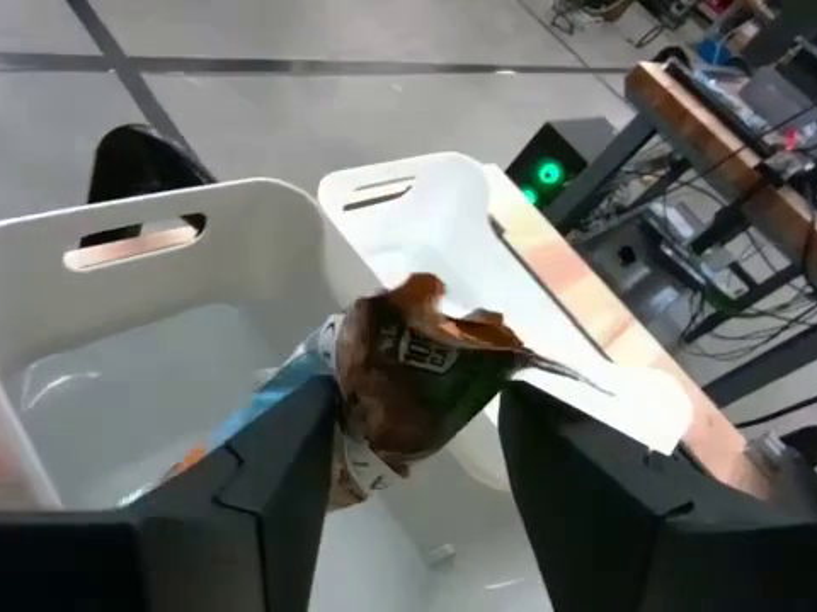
For the jaws to point directly at the brown-and-green wrapped bar located at (416, 374), the camera frame direction is up.
Measured sideways from the fingers, the position of the brown-and-green wrapped bar located at (416, 374) is 0.4cm to the left.
The estimated depth of the brown-and-green wrapped bar located at (416, 374) from the camera is 9.2cm.
